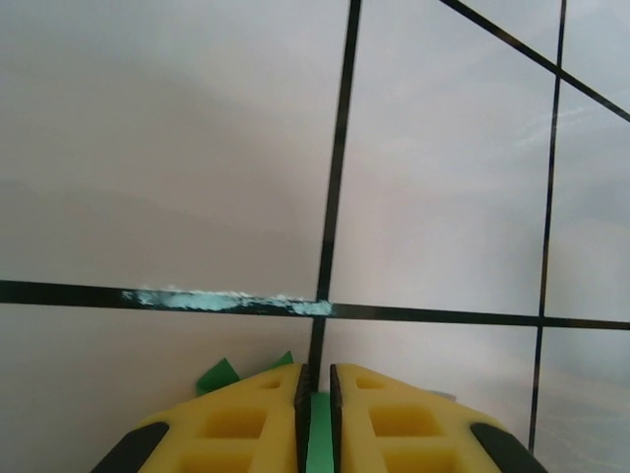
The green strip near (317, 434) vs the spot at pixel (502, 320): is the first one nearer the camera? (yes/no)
Yes.

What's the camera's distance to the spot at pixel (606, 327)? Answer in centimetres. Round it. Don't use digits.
Eighteen centimetres.

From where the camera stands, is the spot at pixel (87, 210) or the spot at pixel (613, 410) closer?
The spot at pixel (87, 210).

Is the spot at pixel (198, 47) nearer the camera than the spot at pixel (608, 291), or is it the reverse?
The spot at pixel (198, 47).

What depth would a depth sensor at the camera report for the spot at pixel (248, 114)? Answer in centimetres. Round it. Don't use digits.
Nine centimetres.

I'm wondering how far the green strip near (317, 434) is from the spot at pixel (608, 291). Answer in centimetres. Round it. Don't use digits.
Sixteen centimetres.

